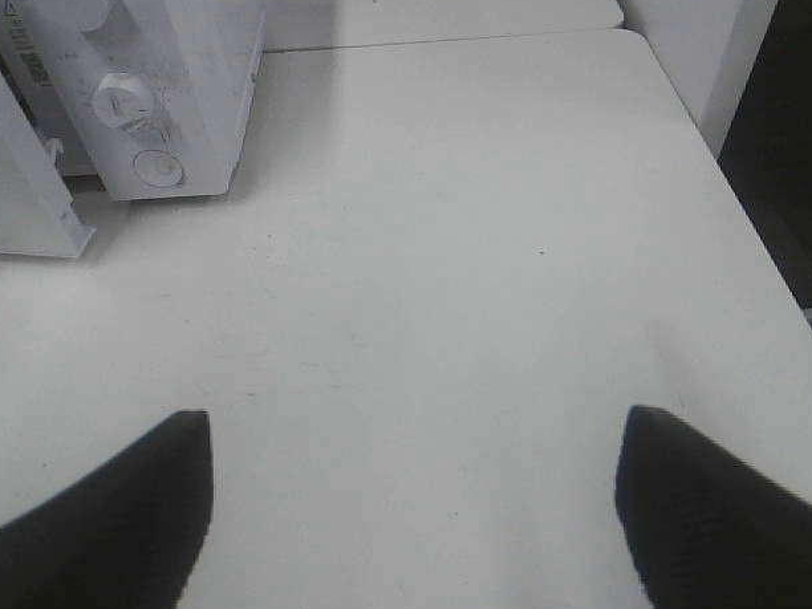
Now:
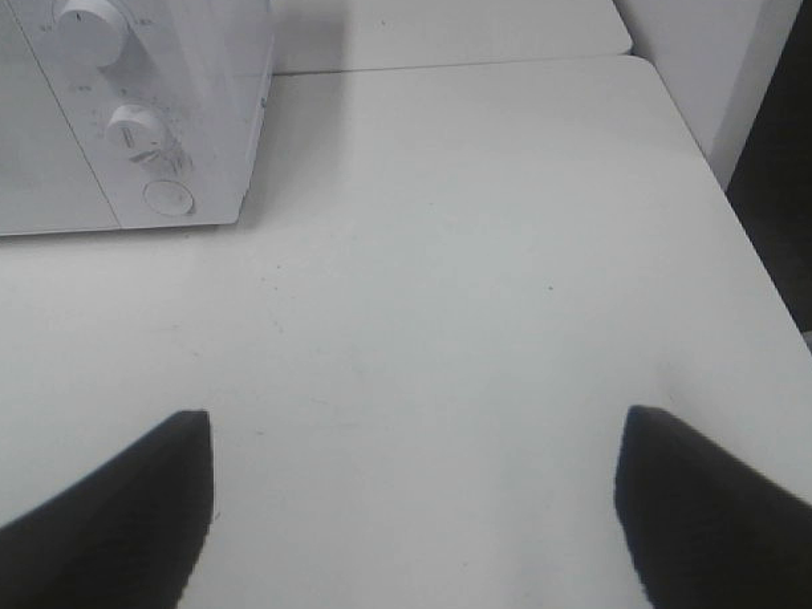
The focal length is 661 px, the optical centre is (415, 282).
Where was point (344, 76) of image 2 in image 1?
[334, 52]
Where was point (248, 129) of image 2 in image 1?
[238, 102]
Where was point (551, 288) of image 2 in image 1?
[542, 254]
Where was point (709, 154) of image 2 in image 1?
[700, 124]
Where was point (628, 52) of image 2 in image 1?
[619, 25]
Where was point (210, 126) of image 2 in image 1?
[198, 94]
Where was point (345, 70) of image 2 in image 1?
[336, 47]
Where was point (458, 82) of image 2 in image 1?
[449, 57]
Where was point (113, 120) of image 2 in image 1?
[100, 87]
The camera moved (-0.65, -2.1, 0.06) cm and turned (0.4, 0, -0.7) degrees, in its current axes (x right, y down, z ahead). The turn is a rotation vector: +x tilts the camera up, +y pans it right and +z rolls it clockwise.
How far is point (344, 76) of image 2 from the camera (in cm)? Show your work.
Match in image 1: (334, 52)
Lens distortion: small
With the camera's turn undone = (334, 52) rotated by (-0.4, 0, 0.7) degrees = (337, 56)
Shift in y = 56 − 76 = -20 px
Pixels from centre = 56 − 282 = -226 px
Depth = (focal length × move down − pixels from centre × move ahead) ÷ shift = (661 × (-2.1) − (-226) × 0.06) ÷ (-20) = (-1388.1 − (-13.56)) ÷ (-20) = -1374.54 ÷ (-20) = 68.7 cm
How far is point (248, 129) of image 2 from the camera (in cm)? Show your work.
Match in image 1: (238, 102)
Lens distortion: small
With the camera's turn undone = (238, 102) rotated by (-0.4, 0, 0.7) degrees = (241, 105)
Shift in y = 105 − 129 = -24 px
Pixels from centre = 105 − 282 = -177 px
Depth = (focal length × move down − pixels from centre × move ahead) ÷ shift = (661 × (-2.1) − (-177) × 0.06) ÷ (-24) = (-1388.1 − (-10.62)) ÷ (-24) = -1377.48 ÷ (-24) = 57.4 cm
